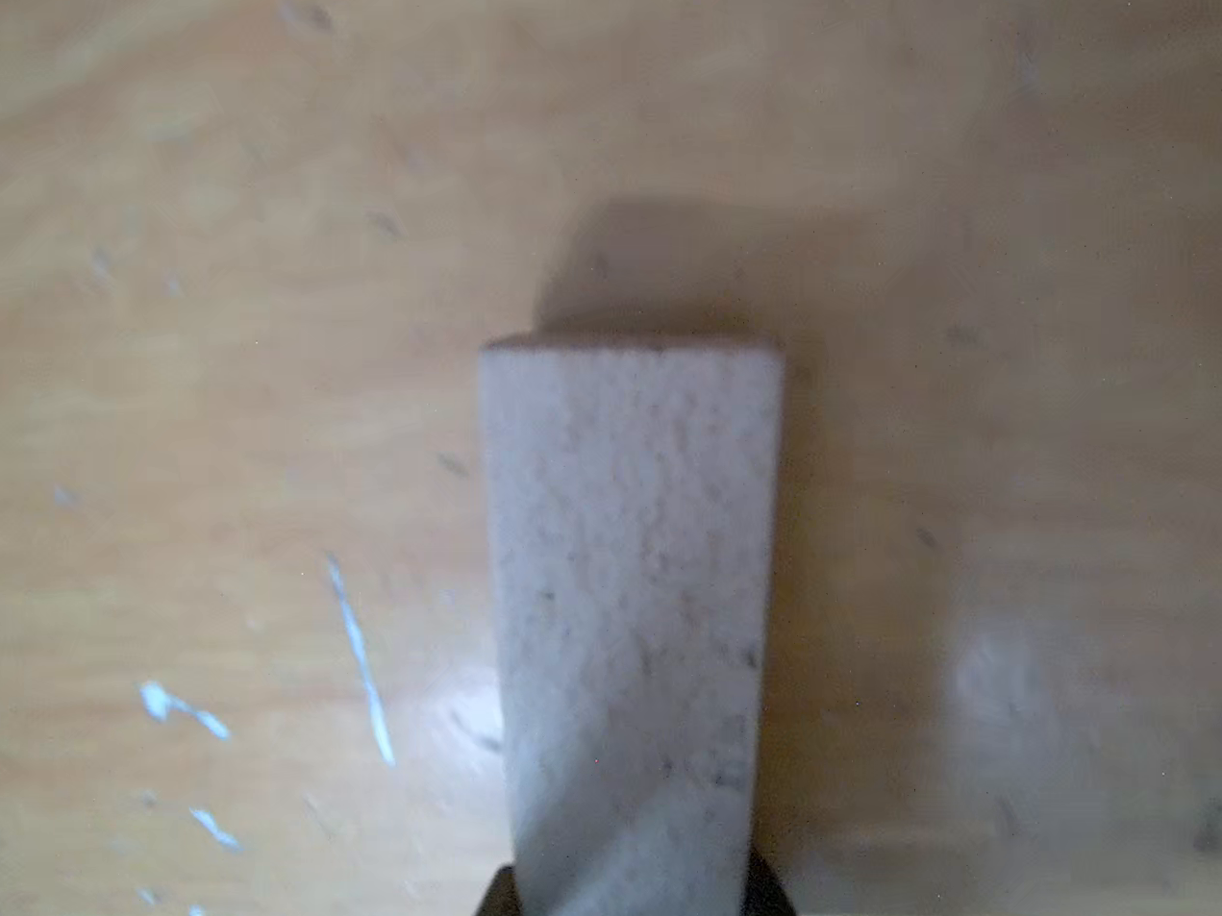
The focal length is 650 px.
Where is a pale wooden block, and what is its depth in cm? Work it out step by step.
Pixel: (631, 593)
Endpoints: (500, 683), (758, 698)
Span in the image = sqrt((758 - 500)**2 + (698 - 683)**2) = 258 px
True span ~ 2.8 cm
Distance = focal length * true span / span in the image = 650 * 2.8 / 258 = 7.1 cm
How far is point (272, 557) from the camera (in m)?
0.091
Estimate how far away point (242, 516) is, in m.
0.090
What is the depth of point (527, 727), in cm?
7.3
